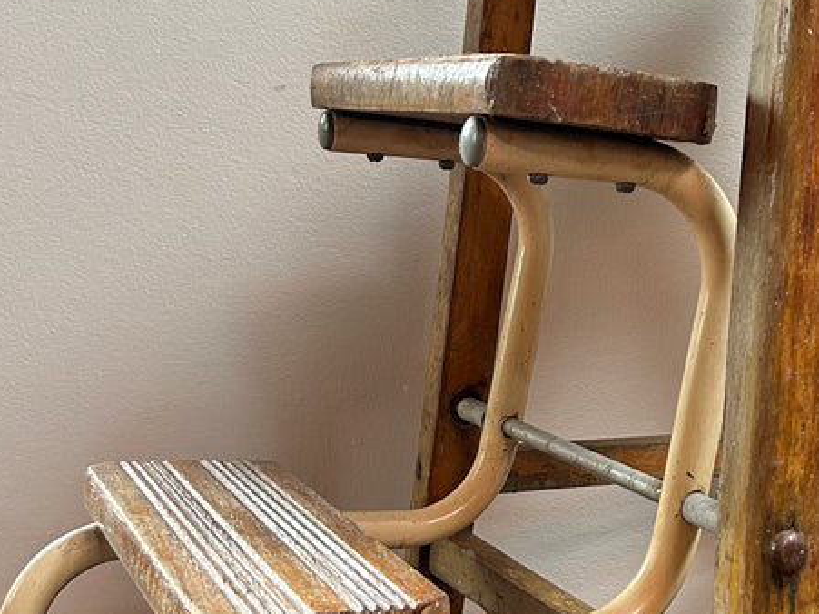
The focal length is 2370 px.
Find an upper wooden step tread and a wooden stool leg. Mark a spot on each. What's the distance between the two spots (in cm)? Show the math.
Upper wooden step tread: pixel (520, 93), depth ≈ 83.5 cm
Wooden stool leg: pixel (792, 318), depth ≈ 85.0 cm
Offset in the image plane ≈ 12.5 cm
Depth offset = 85.0 - 83.5 = 1.5 cm
Total distance = √(offset in the image plane² + depth offset²) = √(12.5² + 1.5²) = 12.6 cm
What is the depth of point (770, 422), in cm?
85.0
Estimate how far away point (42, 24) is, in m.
1.235
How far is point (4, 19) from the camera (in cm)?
123.2
